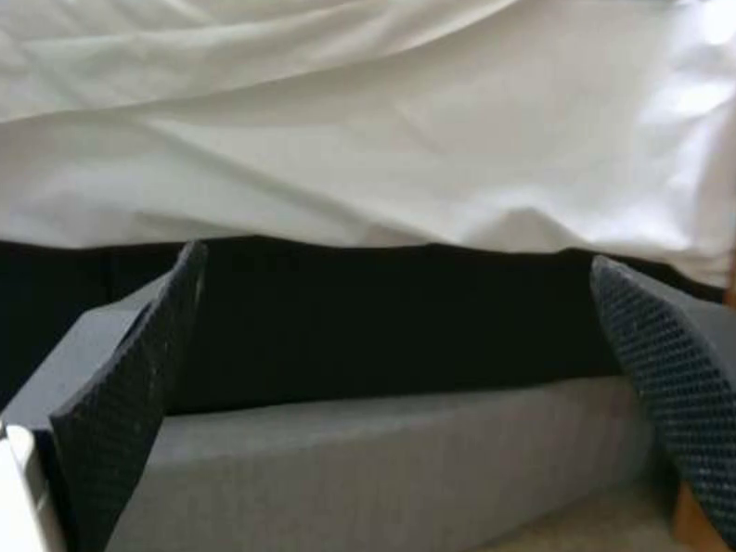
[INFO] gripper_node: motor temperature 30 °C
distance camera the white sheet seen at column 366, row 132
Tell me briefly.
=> 37.0 centimeters from the camera.
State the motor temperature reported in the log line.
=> 30 °C
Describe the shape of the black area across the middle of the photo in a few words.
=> A long horizontal band.
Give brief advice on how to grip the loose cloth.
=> Pinch a fold gently, then lift slowly.
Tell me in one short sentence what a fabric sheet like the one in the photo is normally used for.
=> It is normally used to cover a bed or a piece of furniture.
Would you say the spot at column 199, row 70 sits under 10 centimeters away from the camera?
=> nope
